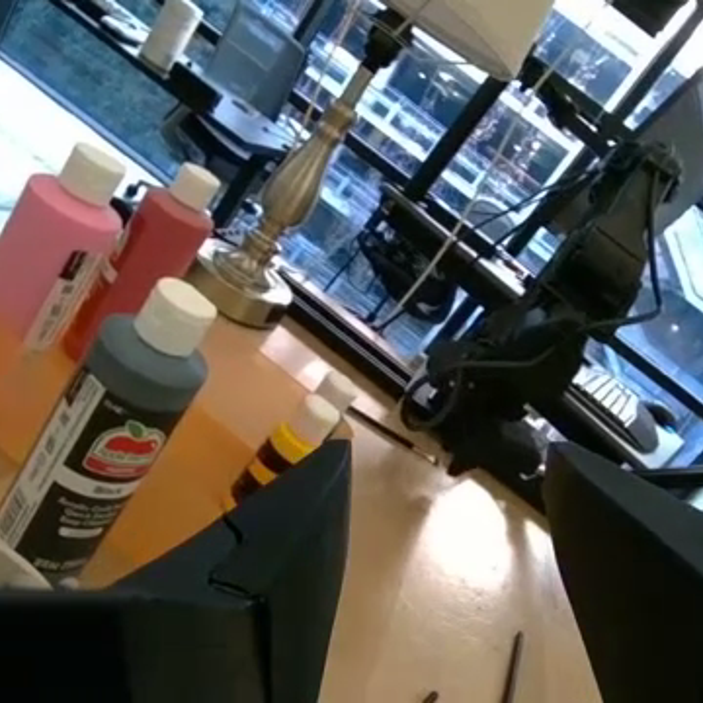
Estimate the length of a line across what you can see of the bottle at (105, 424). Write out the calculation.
Physical span ≈ 4.7 cm
Edges: (60, 396), (157, 456)
Span in pixels = √((157 − 60)² + (456 − 396)²) = 114 px
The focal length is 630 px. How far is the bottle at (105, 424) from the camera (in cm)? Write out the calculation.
Distance = focal length × physical span ÷ span in pixels = 630 × 4.7 ÷ 114 = 26.0 cm
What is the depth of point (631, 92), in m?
3.329
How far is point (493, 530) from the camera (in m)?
0.674
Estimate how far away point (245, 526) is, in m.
0.072
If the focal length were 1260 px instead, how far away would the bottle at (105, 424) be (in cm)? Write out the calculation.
Distance = focal length × physical span ÷ span in pixels = 1260 × 4.7 ÷ 114 = 51.9 cm
